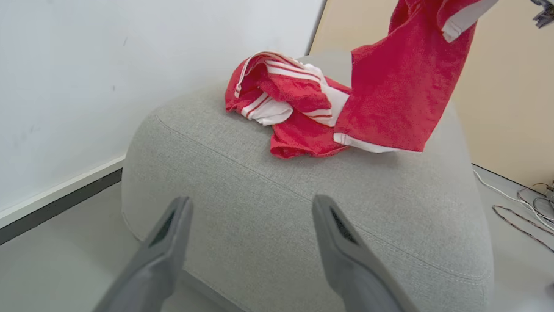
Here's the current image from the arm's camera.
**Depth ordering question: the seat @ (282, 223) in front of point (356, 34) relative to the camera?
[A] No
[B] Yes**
B

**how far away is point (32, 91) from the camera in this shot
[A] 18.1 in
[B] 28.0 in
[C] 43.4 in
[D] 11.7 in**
A

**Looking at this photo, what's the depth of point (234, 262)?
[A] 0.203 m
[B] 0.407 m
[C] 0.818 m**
B

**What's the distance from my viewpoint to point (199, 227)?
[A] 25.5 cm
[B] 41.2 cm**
B

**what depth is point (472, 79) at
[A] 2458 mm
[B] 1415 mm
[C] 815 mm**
B

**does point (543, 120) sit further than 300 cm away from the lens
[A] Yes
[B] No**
B

